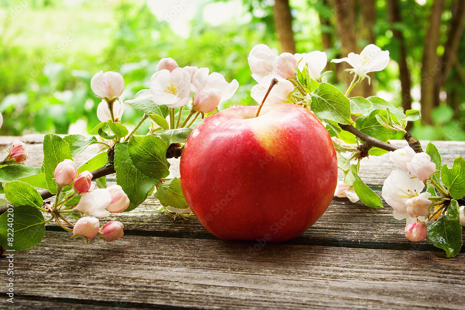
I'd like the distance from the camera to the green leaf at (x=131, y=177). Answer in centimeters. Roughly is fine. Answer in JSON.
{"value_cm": 32}
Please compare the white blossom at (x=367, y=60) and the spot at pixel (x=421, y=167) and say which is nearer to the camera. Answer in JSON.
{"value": "spot at pixel (x=421, y=167)"}
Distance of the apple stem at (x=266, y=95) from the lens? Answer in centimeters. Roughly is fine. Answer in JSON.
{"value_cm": 31}
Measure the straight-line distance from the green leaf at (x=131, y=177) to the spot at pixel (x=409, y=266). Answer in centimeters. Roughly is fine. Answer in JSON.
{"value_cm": 15}
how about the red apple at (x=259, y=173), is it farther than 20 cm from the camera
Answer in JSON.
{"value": true}
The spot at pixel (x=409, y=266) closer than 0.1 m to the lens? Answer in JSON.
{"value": false}
